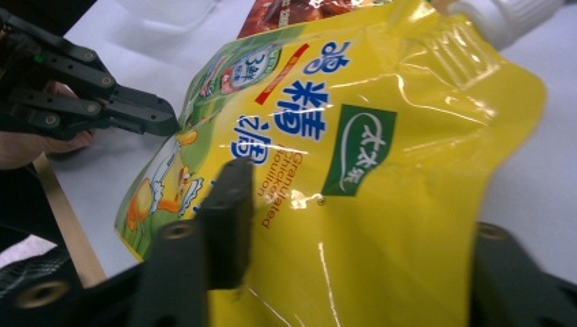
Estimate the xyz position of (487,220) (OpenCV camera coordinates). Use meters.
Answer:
(0.068, 0.019, 0.100)

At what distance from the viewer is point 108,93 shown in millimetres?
188

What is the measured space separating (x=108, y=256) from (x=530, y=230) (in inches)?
8.37

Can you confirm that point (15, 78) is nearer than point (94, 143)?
Yes

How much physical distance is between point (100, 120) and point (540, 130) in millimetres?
224

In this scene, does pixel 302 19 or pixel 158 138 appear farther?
pixel 158 138

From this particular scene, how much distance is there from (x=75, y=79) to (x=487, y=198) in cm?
23.2

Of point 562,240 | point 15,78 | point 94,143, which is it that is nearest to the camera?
point 562,240

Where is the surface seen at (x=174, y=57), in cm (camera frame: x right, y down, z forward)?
(-9.8, -9.1, 25.5)

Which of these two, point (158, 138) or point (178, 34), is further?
point (178, 34)

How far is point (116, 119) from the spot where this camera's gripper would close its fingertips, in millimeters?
144

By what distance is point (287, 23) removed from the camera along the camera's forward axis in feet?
0.648

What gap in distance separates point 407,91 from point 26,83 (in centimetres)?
22.8

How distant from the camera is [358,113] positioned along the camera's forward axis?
8.8 centimetres

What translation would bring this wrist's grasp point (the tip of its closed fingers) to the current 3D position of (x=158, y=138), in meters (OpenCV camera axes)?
(-0.103, -0.025, 0.102)

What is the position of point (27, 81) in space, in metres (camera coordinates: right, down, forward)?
(-0.167, -0.053, 0.189)

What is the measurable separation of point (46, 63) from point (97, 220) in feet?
0.349

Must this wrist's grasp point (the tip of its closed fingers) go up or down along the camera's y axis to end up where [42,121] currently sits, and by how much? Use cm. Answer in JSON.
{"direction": "up", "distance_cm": 3.1}

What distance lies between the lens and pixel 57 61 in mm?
187

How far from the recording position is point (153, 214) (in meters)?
0.138

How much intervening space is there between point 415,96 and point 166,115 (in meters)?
0.154

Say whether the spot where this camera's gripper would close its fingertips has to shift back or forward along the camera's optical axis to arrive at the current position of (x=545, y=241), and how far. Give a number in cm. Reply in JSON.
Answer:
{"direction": "back", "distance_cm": 2.2}

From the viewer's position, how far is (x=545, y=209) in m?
0.094

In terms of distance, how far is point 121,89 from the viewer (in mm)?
187

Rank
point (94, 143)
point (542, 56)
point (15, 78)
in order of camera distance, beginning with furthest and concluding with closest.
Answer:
point (94, 143) > point (15, 78) > point (542, 56)

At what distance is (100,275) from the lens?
180 millimetres

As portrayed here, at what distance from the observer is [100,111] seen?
0.598 feet
